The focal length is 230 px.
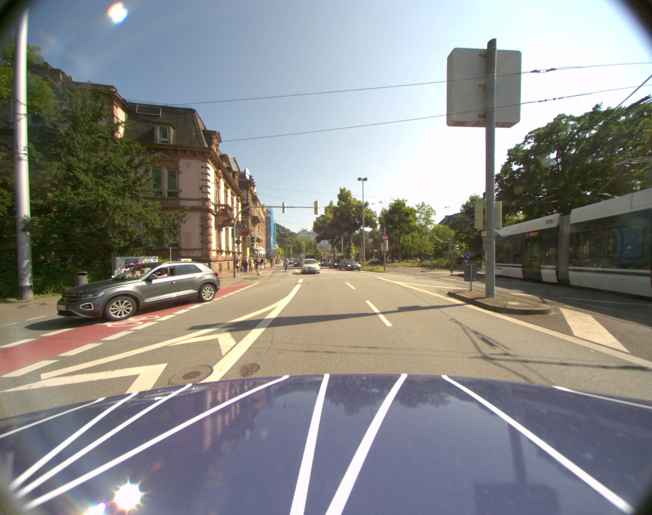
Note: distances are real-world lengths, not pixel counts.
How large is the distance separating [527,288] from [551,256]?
2005 millimetres

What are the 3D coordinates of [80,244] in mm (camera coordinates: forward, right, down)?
(10793, -11626, -729)

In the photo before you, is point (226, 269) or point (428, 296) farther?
point (226, 269)

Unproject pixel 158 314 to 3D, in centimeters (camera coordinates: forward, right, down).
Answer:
(732, -541, 175)

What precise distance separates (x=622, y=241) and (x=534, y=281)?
5.39m

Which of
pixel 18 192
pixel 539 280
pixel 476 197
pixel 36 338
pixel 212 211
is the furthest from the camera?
pixel 476 197

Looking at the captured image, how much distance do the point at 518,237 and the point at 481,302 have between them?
9.81 meters

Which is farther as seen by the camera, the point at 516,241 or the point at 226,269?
the point at 226,269

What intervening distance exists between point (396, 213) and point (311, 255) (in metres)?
35.3

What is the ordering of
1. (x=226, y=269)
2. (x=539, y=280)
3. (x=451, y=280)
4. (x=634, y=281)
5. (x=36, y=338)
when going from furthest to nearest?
(x=226, y=269), (x=451, y=280), (x=539, y=280), (x=634, y=281), (x=36, y=338)

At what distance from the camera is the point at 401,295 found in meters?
10.8

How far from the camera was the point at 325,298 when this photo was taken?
33.8 feet

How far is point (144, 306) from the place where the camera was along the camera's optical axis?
6620mm

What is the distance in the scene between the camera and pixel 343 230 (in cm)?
3773

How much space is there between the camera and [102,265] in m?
13.5

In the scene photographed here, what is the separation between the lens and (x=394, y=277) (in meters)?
21.4

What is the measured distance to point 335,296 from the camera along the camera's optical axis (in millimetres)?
10813

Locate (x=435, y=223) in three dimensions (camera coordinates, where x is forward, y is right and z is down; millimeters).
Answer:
(70701, 33266, -11320)

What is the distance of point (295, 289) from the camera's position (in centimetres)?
1220

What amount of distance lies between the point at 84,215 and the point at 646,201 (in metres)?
21.2

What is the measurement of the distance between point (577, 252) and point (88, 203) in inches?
844

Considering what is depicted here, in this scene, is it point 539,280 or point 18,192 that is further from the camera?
point 539,280

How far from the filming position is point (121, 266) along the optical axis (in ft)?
40.5
